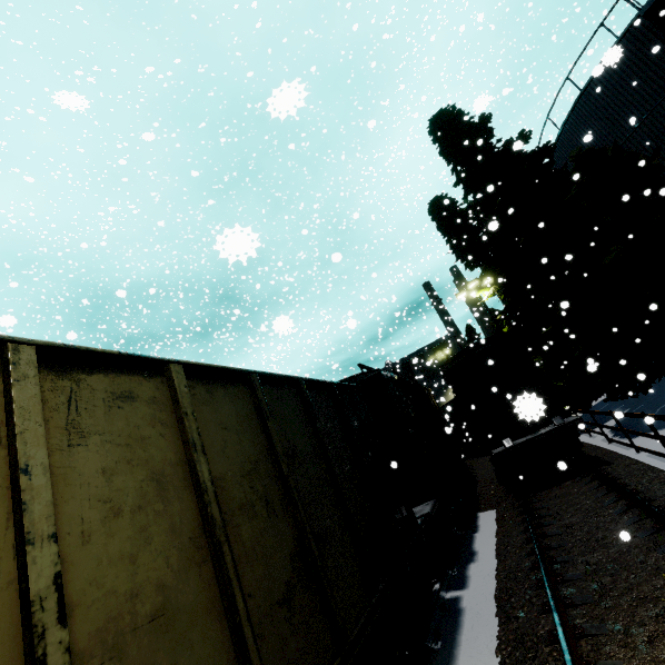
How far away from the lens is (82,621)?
185cm

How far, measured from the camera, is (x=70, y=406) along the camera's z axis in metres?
2.33

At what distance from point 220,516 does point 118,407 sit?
1134mm

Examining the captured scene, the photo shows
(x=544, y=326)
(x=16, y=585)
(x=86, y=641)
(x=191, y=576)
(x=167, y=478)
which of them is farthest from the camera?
(x=544, y=326)

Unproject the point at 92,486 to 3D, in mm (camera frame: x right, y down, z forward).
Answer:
(-1452, 933, 2205)

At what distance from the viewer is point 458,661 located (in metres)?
4.92

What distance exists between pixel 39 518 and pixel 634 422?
17702mm

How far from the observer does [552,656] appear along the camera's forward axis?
4.20 meters

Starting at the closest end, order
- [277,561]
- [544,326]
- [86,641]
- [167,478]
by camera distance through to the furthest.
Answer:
[86,641] < [167,478] < [277,561] < [544,326]

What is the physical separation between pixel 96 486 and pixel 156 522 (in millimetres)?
470

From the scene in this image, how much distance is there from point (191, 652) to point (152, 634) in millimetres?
308

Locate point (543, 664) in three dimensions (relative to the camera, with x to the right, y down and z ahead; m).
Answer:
(2.49, 3.91, 4.15)

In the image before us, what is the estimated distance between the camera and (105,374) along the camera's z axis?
8.73 feet

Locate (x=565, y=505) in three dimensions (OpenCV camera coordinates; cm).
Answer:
(583, 431, 875)

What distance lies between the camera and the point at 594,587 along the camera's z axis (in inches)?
201

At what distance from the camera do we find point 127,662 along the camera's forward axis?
75.5 inches

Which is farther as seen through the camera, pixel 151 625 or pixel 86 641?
pixel 151 625

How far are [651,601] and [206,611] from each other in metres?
5.41

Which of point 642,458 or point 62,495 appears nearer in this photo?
point 62,495

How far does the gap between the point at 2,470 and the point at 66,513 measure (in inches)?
15.3

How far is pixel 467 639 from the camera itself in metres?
5.32

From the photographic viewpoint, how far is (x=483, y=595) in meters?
6.46
